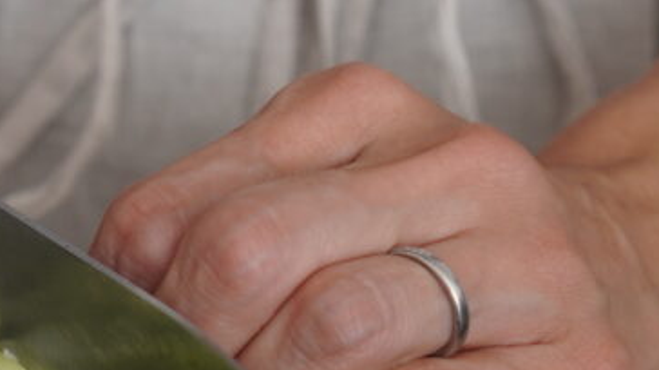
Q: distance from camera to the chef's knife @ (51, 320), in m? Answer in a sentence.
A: From where the picture was taken, the chef's knife @ (51, 320) is about 0.635 m away.
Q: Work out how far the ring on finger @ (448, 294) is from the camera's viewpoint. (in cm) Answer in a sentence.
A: From where the picture was taken, the ring on finger @ (448, 294) is about 62.5 cm away.
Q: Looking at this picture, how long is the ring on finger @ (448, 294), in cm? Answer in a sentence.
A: In the real world, the longest dimension of the ring on finger @ (448, 294) is about 2.2 cm.
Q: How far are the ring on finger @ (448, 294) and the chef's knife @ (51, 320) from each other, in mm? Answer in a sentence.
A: The 3D distance between the ring on finger @ (448, 294) and the chef's knife @ (51, 320) comes to 79 mm.
